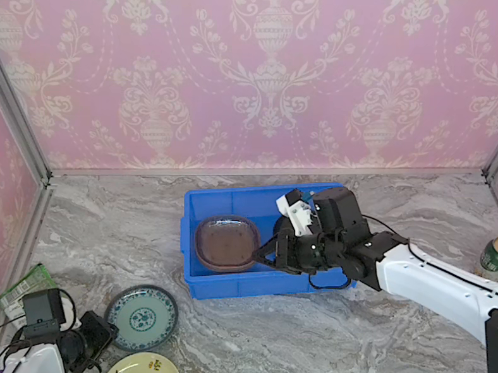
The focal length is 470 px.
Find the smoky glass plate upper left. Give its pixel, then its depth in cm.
(224, 243), 105.9 cm
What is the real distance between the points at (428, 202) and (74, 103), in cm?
89.8
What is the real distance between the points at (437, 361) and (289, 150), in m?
0.607
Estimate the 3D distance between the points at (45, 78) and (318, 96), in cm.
62.2
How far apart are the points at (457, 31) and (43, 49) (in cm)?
86.8
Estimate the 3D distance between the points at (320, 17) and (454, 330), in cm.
69.0
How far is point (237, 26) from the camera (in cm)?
96.1
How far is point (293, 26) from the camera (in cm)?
95.9
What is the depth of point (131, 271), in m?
1.049
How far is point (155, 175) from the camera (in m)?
1.237
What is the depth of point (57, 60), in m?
1.027
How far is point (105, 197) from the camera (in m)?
1.188
